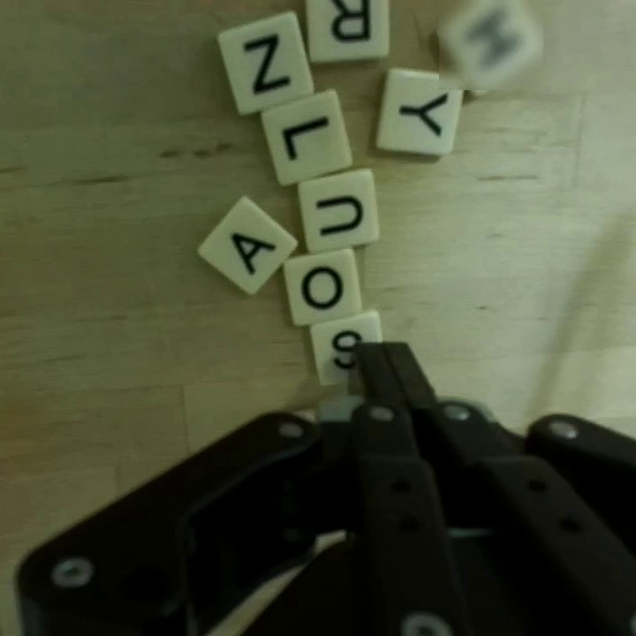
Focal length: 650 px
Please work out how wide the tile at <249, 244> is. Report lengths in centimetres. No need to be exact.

~2 centimetres

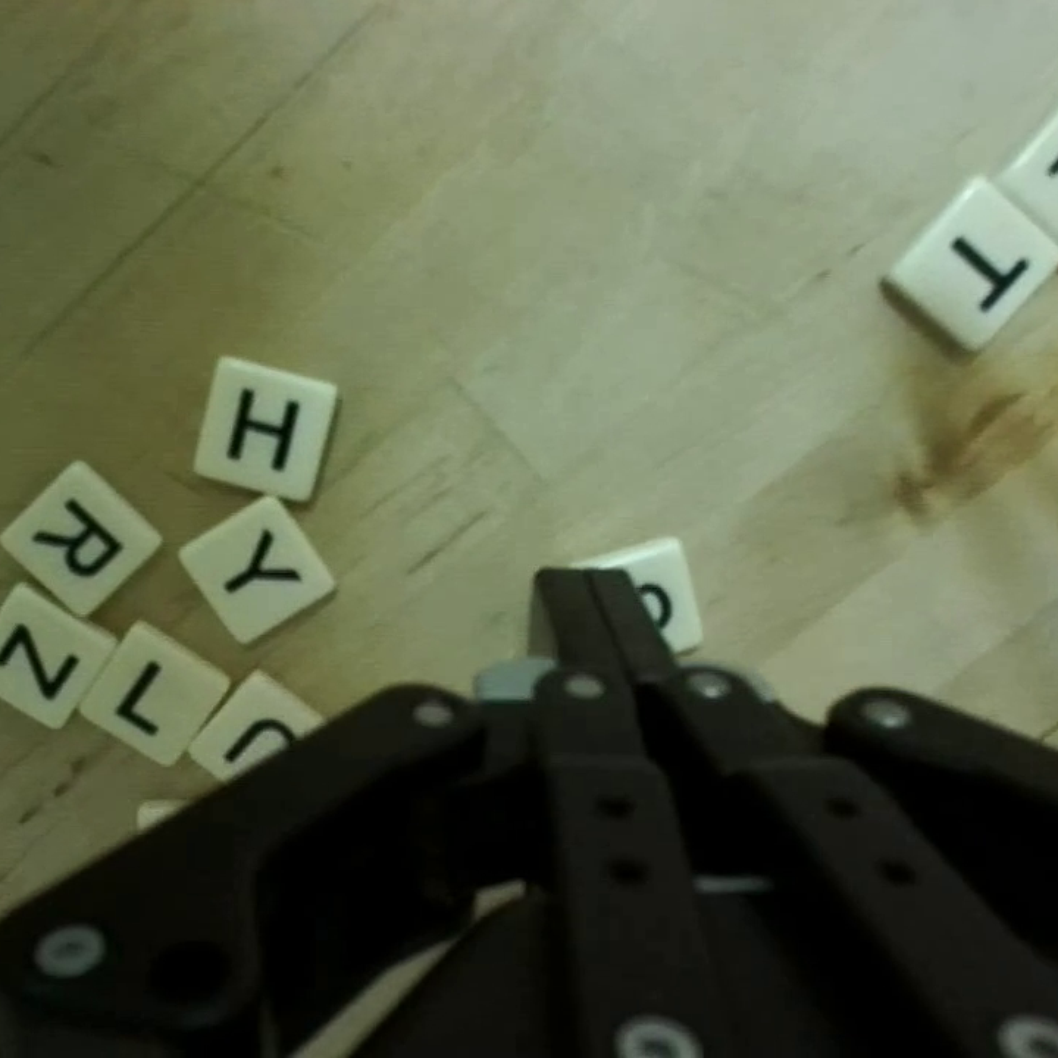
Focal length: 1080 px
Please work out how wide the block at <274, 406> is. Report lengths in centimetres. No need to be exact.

~2 centimetres

